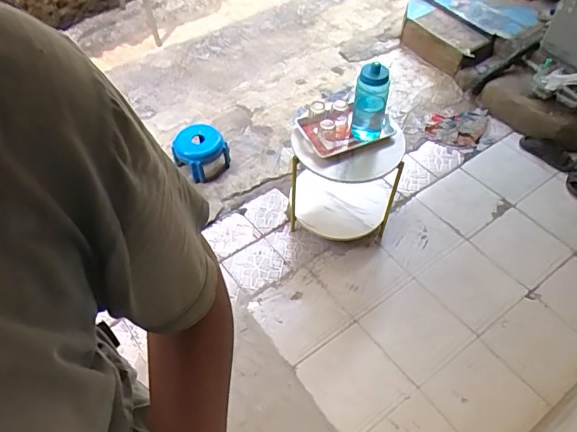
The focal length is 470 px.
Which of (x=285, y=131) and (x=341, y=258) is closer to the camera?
(x=341, y=258)

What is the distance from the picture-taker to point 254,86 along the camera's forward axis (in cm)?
271.5

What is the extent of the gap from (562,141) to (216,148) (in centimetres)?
158.1

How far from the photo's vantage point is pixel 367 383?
5.097 feet

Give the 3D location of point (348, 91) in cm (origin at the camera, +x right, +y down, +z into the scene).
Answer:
(31.1, -65.1, 245.5)

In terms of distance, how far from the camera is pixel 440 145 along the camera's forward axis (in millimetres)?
2253

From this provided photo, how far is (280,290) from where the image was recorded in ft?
5.885

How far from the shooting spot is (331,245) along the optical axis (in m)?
1.907

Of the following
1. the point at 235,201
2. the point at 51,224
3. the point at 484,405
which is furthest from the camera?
the point at 235,201

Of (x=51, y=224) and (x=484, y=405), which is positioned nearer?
(x=51, y=224)

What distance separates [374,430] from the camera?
1.453 meters

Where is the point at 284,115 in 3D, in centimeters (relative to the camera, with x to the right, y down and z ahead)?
(-2.1, -51.4, 240.0)

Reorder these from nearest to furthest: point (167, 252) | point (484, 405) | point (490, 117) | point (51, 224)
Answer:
point (51, 224) → point (167, 252) → point (484, 405) → point (490, 117)

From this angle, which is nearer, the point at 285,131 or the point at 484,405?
the point at 484,405

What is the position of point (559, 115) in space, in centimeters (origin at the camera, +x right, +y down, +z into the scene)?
(121.9, -45.4, 212.0)

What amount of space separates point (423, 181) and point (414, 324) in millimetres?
754

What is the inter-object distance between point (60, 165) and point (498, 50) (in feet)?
8.116

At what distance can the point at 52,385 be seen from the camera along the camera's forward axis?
0.769 ft

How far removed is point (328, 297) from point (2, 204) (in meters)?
1.631

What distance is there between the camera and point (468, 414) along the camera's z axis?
1.488 m

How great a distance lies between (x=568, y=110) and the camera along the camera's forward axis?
208.7cm

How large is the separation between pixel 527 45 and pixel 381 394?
68.01 inches

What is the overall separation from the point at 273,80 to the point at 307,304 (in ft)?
4.768
